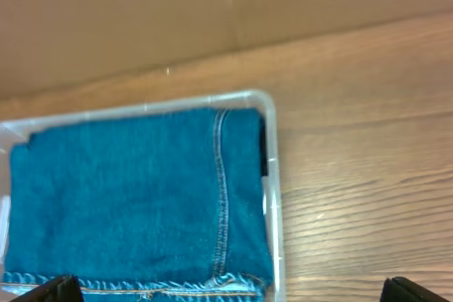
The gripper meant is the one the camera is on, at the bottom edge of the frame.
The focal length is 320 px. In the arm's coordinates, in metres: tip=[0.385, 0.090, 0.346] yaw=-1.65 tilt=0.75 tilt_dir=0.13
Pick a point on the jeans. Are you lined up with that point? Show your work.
Jeans: at (122, 199)
Going straight down, the gripper lands at: (274, 282)
Offset right in the image ≈ -0.172 m
Offset up in the image ≈ 0.090 m
Image right, in the arm's axes = (cos(yaw), sin(yaw)) = (cos(-1.65), sin(-1.65)) = (-0.079, -0.997)
Image up, in the arm's axes = (-sin(yaw), cos(yaw)) = (0.997, -0.079)
Move = offset right · image right + offset up · image up = -0.172 · (-0.079, -0.997) + 0.090 · (0.997, -0.079) = (0.103, 0.164) m
Goal = tip + move = (0.385, 0.090) + (0.103, 0.164) = (0.488, 0.254) m
Distance to move = √(0.103² + 0.164²) = 0.194 m
Lined up (within 0.02 m)? 0.194 ≥ 0.02, so no
